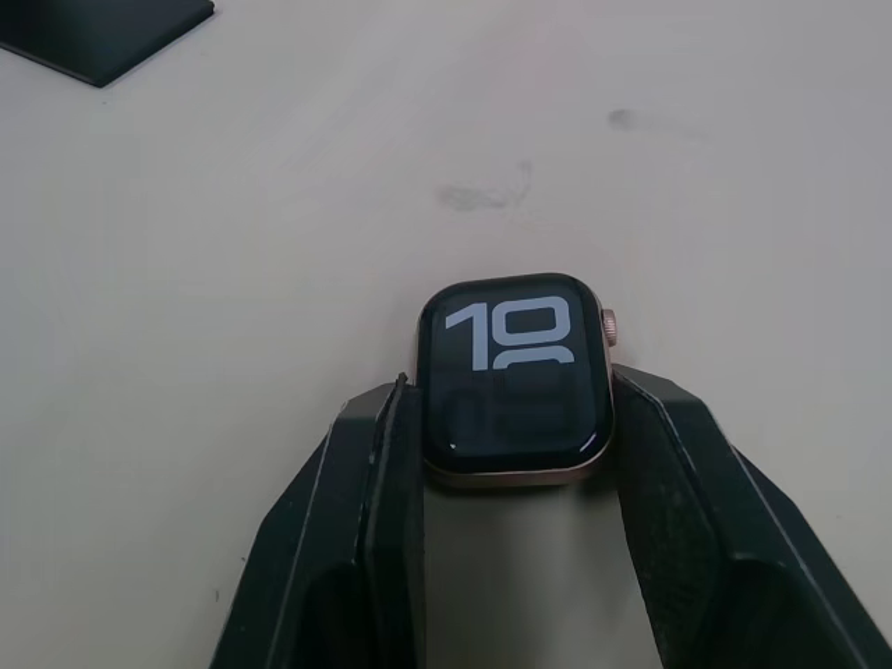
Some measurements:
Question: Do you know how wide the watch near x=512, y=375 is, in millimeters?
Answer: 32 mm

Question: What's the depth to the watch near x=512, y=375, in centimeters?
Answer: 9.2 cm

